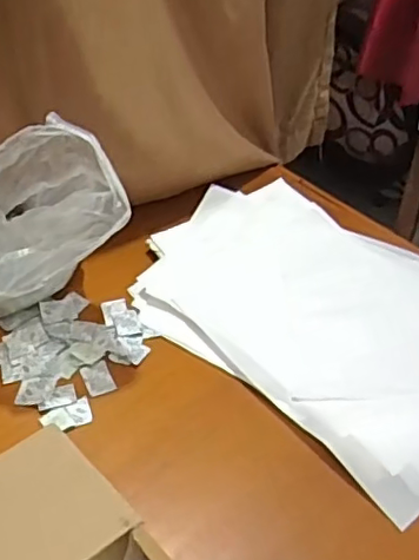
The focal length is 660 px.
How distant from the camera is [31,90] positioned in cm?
66.1

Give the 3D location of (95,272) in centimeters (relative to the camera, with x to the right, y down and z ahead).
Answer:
(-13.8, -0.8, 80.2)

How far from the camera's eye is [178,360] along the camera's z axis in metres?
0.725

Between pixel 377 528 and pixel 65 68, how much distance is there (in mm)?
525

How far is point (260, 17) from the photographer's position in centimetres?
80.1

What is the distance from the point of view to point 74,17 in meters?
0.619

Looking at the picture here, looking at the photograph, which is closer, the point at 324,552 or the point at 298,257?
the point at 324,552

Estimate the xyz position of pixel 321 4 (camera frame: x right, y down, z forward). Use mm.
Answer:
(155, -383, 957)

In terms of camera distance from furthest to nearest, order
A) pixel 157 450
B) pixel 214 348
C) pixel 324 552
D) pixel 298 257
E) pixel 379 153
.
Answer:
pixel 379 153
pixel 298 257
pixel 214 348
pixel 157 450
pixel 324 552

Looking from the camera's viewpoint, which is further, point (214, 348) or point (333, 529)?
point (214, 348)

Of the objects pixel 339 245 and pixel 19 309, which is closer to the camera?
pixel 19 309

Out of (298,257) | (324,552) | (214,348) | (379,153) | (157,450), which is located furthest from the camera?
(379,153)

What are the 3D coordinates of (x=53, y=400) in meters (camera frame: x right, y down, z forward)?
(-0.162, 0.125, 0.675)

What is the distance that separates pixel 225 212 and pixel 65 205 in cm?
29.5

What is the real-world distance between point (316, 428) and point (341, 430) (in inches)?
0.97

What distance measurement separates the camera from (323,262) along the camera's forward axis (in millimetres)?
837

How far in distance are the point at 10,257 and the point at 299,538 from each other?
1.215 feet

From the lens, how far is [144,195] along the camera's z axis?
0.816m

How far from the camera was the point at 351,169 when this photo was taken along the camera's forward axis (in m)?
2.010

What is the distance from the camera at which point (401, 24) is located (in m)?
1.281

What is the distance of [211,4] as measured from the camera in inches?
29.68

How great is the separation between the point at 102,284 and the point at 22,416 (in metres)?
0.195

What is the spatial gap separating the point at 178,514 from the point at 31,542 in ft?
0.522
